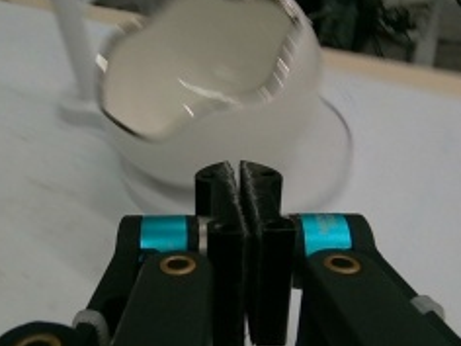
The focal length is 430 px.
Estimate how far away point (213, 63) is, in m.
0.302
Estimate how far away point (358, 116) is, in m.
0.336
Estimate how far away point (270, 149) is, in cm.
22.8
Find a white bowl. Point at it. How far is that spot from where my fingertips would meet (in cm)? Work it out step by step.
Where the fingertips would meet: pixel (234, 247), depth ≈ 11.2 cm
White bowl: pixel (208, 79), depth ≈ 30.4 cm
Ahead = object depth - fingertip depth = 30.4 - 11.2 = 19.2 cm
Right of the fingertips ≈ -0.4 cm
Down from the fingertips ≈ -10.9 cm
Straight-line distance = √(ahead² + right² + down²) = √(19.2² + (-0.4)² + (-10.9)²) = 22.1 cm
